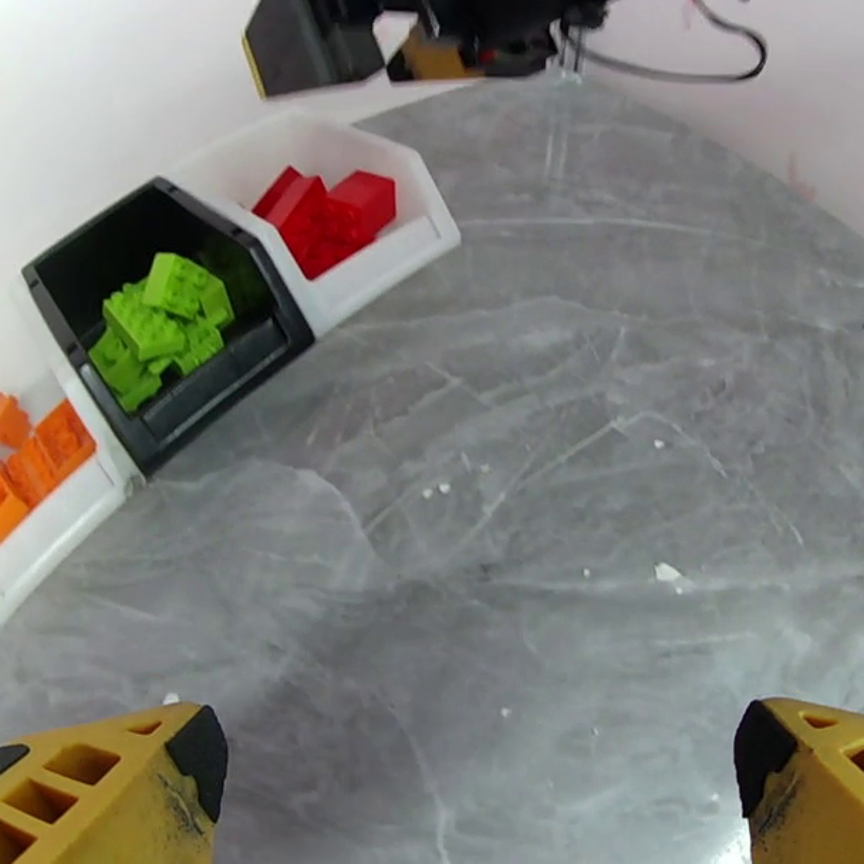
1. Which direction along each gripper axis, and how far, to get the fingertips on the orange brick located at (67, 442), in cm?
Left: 24.3 cm, then down: 3.9 cm, then forward: 19.3 cm
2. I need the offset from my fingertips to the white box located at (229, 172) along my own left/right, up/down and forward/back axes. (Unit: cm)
Left: 18.7 cm, then up: 9.6 cm, then forward: 36.5 cm
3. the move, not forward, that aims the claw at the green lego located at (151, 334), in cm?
Left: 18.6 cm, then up: 1.0 cm
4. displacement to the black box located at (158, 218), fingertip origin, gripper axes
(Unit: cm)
Left: 22.5 cm, then up: 7.2 cm, then forward: 31.8 cm
